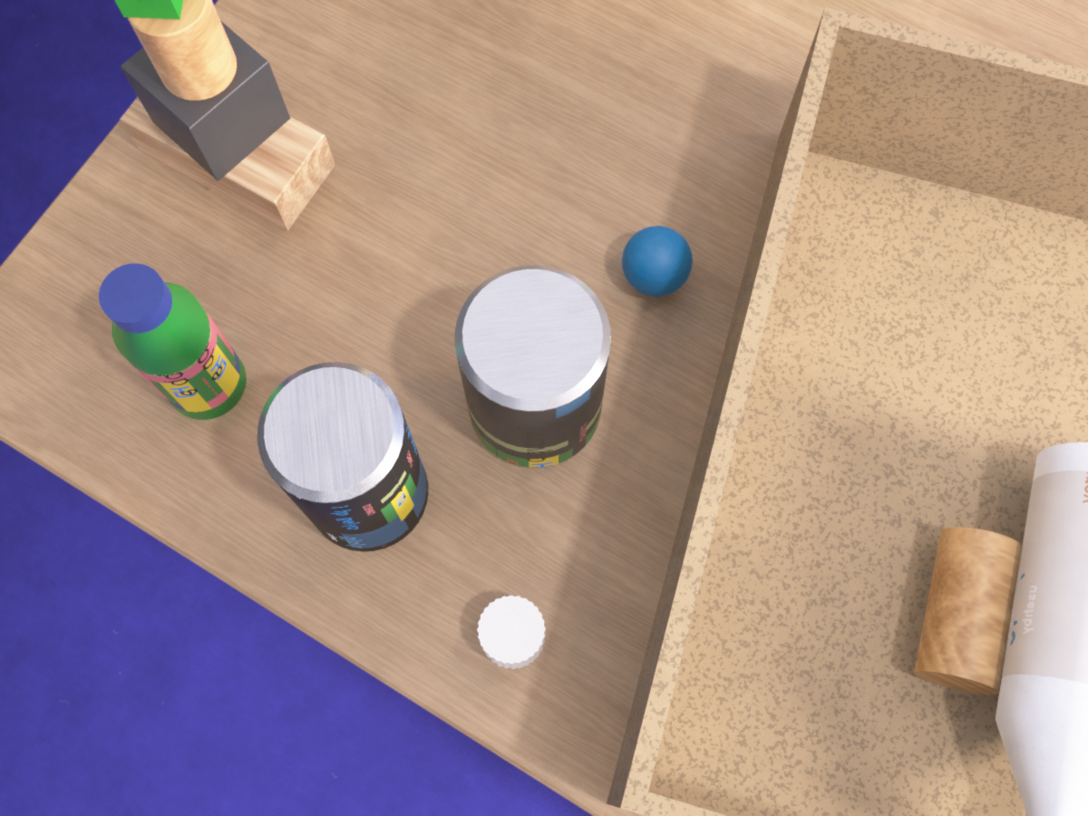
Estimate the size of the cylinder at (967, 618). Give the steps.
Real size ≈ 8.0 cm
Endpoints: (955, 688), (984, 531)
Apparent size = √((984 - 955)² + (688 - 531)²) = 160 px
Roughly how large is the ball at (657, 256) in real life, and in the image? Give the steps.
Real size ≈ 3.8 cm
Endpoints: (657, 226), (657, 296)
Apparent size = 296 - 226 = 70 px
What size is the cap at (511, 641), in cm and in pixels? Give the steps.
Real size ≈ 3.6 cm
Endpoints: (511, 596), (511, 668)
Apparent size = 668 - 596 = 72 px
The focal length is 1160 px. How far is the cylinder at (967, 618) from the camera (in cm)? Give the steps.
Depth = focal length · real size / apparent size = 1160 · 8.0 / 160 = 58.0 cm
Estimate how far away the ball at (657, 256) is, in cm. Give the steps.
Depth = focal length · real size / apparent size = 1160 · 3.8 / 70 = 63.0 cm
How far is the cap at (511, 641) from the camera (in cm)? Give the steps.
Depth = focal length · real size / apparent size = 1160 · 3.6 / 72 = 58.0 cm
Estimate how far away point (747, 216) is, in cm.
68.6
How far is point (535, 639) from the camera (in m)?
0.58
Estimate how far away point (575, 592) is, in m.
0.62
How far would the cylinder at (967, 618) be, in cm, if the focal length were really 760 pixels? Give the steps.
Depth = focal length · real size / apparent size = 760 · 8.0 / 160 = 38.0 cm
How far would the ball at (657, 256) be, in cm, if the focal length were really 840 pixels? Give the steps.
Depth = focal length · real size / apparent size = 840 · 3.8 / 70 = 45.6 cm
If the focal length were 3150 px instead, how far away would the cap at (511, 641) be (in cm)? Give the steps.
Depth = focal length · real size / apparent size = 3150 · 3.6 / 72 = 157.5 cm
